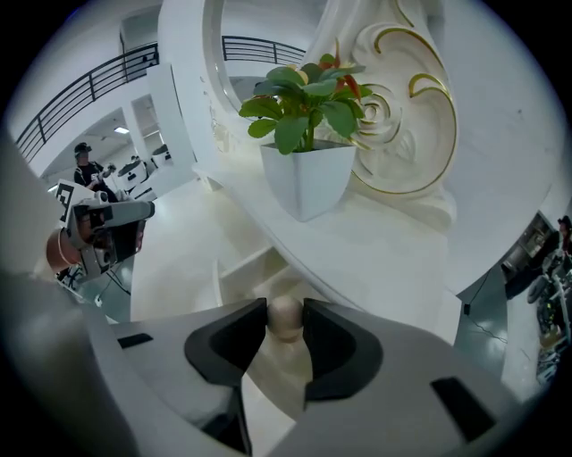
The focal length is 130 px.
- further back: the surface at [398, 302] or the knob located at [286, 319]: knob located at [286, 319]
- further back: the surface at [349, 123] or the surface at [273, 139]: surface at [273, 139]
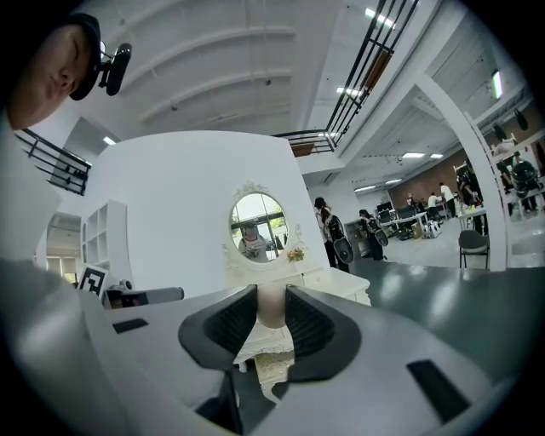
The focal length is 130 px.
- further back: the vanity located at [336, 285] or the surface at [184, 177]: surface at [184, 177]
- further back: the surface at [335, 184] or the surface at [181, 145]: surface at [335, 184]
